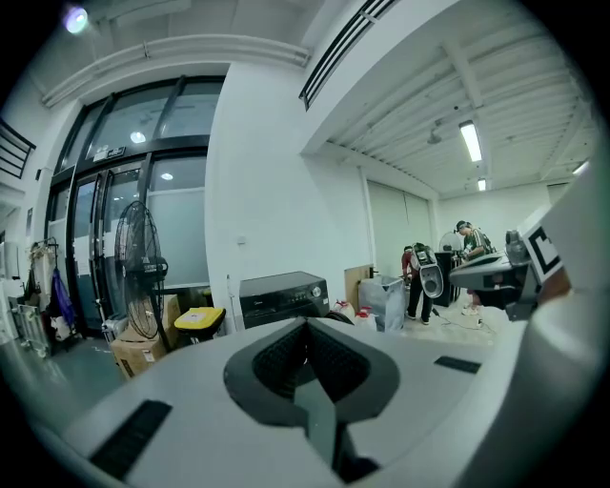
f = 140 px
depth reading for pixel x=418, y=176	2.9 m
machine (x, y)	x=281, y=295
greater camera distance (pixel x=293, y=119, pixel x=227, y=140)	pixel x=293, y=119
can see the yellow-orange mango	NO
